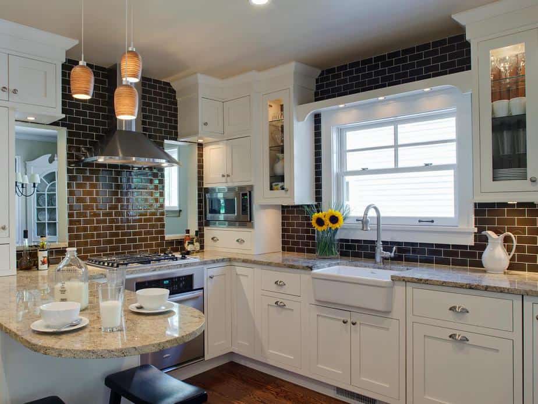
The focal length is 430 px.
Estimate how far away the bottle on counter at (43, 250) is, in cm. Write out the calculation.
Edges: (42, 235), (43, 270)
Real size ≈ 25.1 cm
Apparent size = sqrt((43 - 42)^2 + (270 - 235)^2) = 35 px
Depth = focal length * real size / apparent size = 430 * 25.1 / 35 = 308.4 cm
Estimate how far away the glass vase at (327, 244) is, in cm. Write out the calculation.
Edges: (327, 229), (327, 257)
Real size ≈ 23.6 cm
Apparent size = 257 - 229 = 28 px
Depth = focal length * real size / apparent size = 430 * 23.6 / 28 = 362.4 cm
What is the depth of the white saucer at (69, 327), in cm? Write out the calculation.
Edges: (30, 327), (88, 323)
Real size ≈ 21.3 cm
Apparent size = sqrt((88 - 30)^2 + (327 - 323)^2) = 58 px
Depth = focal length * real size / apparent size = 430 * 21.3 / 58 = 157.9 cm
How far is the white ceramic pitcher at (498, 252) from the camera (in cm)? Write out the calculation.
Edges: (491, 231), (491, 273)
Real size ≈ 27.0 cm
Apparent size = 273 - 231 = 42 px
Depth = focal length * real size / apparent size = 430 * 27.0 / 42 = 276.4 cm
